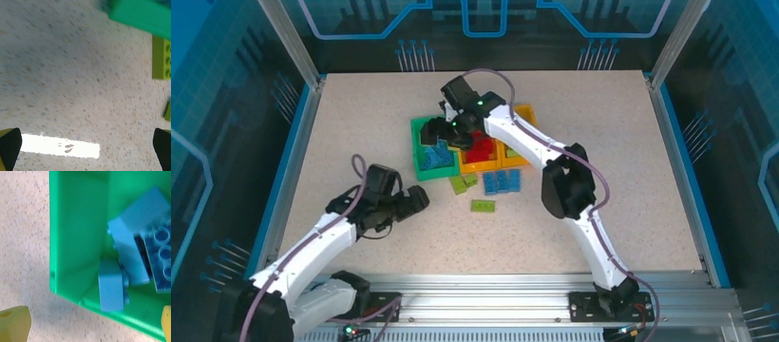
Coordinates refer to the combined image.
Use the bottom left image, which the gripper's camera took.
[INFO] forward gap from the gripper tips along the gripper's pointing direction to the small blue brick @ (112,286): 4.0 centimeters
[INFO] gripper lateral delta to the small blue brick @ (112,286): right: 1.3 centimeters
